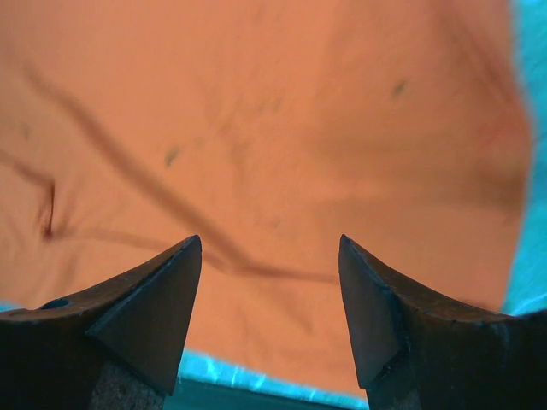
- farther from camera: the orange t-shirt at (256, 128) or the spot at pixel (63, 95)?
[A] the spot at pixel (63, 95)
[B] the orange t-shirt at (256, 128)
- [A]
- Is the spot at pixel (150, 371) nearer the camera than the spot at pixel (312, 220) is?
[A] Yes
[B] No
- [A]
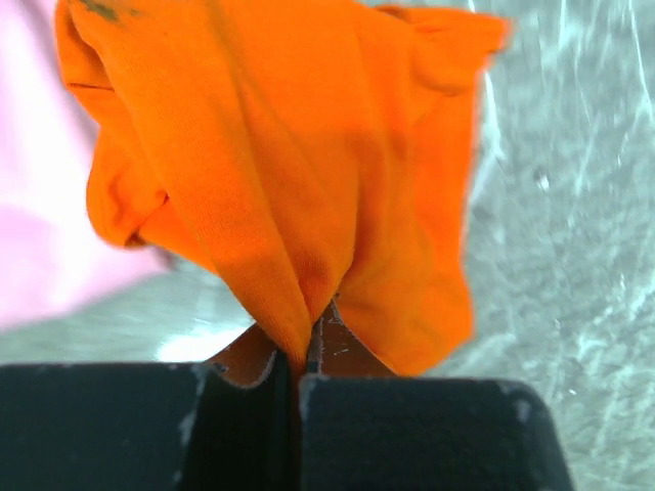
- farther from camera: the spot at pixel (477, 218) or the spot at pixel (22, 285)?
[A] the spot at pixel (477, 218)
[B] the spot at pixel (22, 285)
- [A]
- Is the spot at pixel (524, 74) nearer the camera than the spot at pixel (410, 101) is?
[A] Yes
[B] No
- [B]
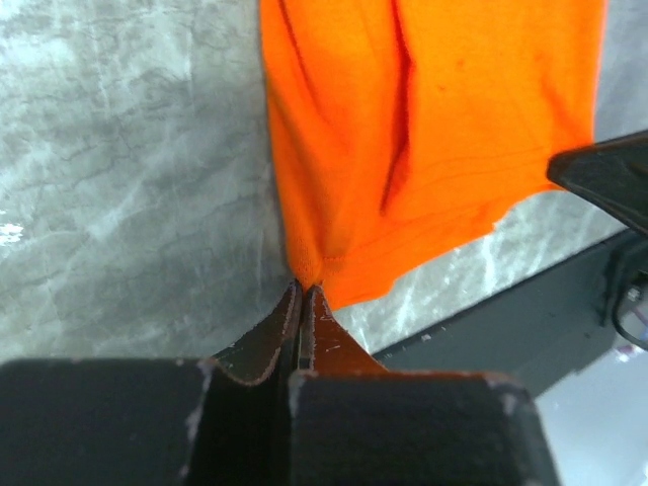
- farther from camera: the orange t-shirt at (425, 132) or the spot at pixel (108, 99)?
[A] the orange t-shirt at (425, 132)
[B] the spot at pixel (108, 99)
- [A]
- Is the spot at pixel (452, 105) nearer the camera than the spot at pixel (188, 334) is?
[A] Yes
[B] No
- [B]
